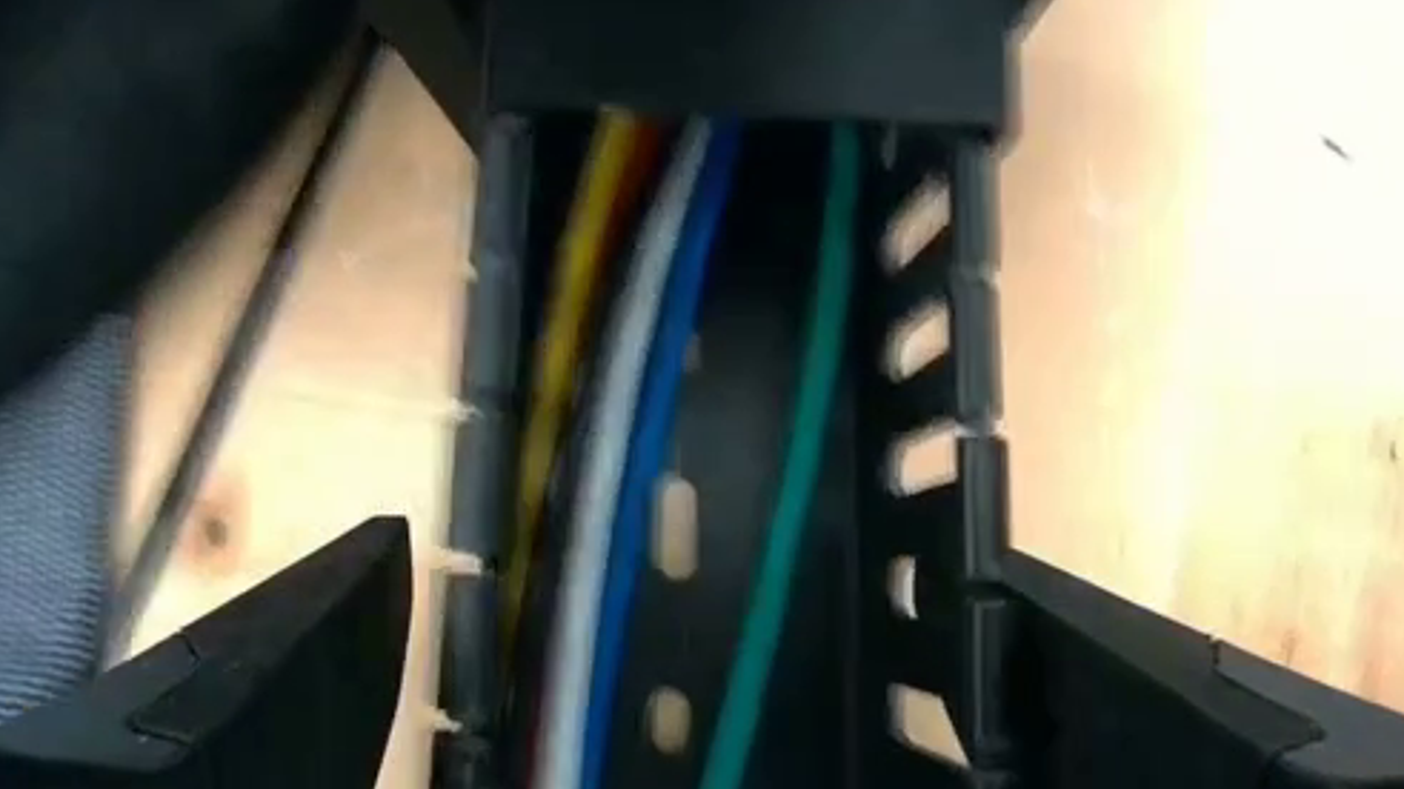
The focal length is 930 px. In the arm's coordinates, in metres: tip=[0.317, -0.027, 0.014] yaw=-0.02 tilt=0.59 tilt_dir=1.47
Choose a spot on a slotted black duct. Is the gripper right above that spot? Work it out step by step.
Slotted black duct: at (962, 455)
Going straight down, the gripper lands at: (668, 576)
Gap right in the picture ≈ 0.025 m
Gap up in the picture ≈ 0.009 m
Picture right, in the arm's axes = (cos(yaw), sin(yaw)) = (cos(-0.02), sin(-0.02)) = (1.000, -0.020)
Picture up, in the arm's axes = (-sin(yaw), cos(yaw)) = (0.020, 1.000)
Move = gap right × picture right + gap up × picture up = 0.025 × (1.000, -0.020) + 0.009 × (0.020, 1.000) = (0.025, 0.008) m
Goal = tip + move = (0.317, -0.027) + (0.025, 0.008) = (0.342, -0.019) m
Length of the move = √(0.025² + 0.008²) = 0.026 m
Lined up (within 0.02 m)? 0.026 ≥ 0.02, so no
